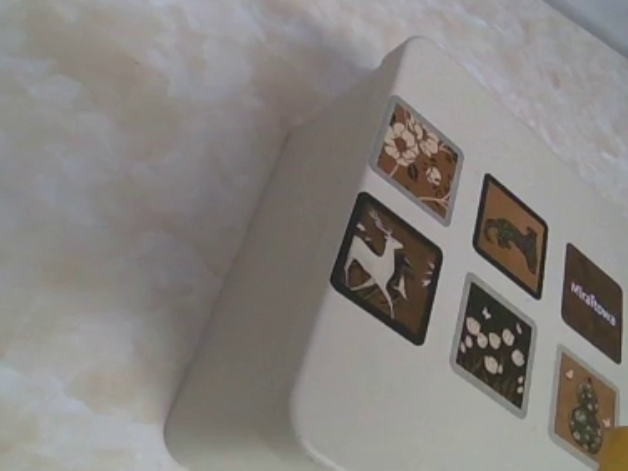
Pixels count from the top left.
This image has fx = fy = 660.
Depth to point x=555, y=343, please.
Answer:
10.0in
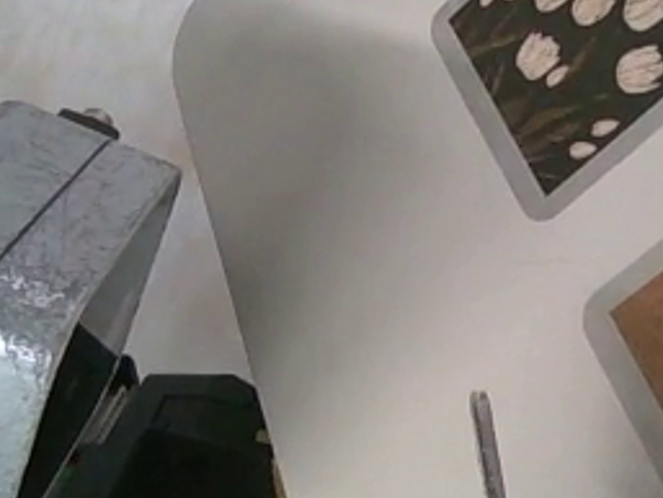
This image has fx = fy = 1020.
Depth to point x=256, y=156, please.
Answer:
6.5in
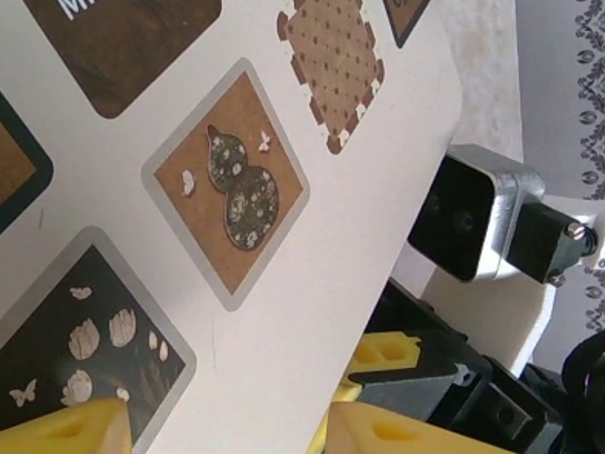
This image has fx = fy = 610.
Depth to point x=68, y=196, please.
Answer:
3.6in
